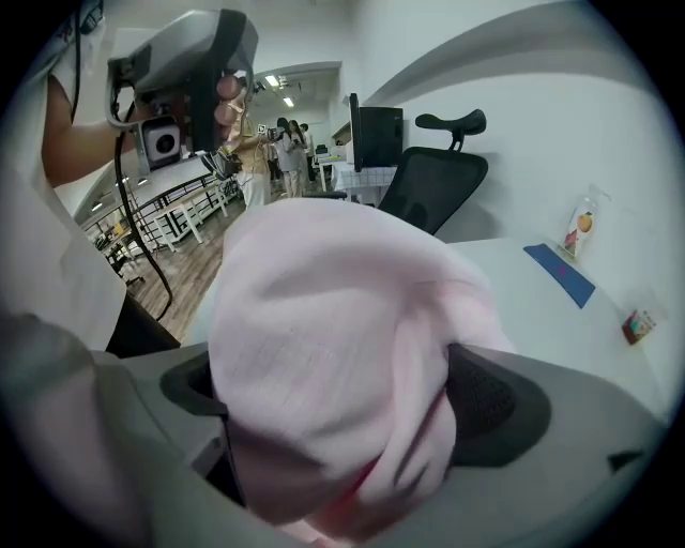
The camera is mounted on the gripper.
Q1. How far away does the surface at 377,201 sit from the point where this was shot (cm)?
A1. ~218.5 centimeters.

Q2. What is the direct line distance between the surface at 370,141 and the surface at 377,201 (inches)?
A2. ~46.5 inches.

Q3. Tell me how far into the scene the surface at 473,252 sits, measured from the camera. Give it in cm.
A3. ~29.4 centimeters.

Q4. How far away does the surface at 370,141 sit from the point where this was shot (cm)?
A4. ~104.5 centimeters.

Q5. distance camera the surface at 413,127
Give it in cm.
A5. ~94.4 centimeters.

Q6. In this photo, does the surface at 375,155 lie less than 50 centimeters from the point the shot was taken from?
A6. No.

